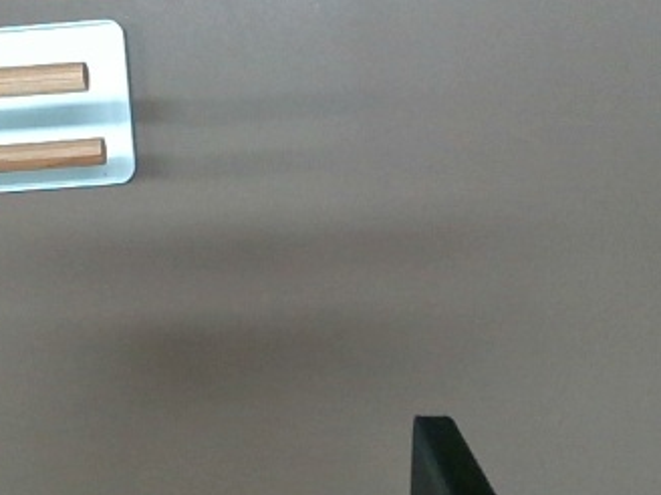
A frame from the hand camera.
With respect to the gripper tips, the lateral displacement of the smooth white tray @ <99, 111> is 77mm to the left.
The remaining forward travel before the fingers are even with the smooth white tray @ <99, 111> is 344mm.
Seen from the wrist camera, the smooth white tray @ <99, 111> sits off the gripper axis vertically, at 48mm up.
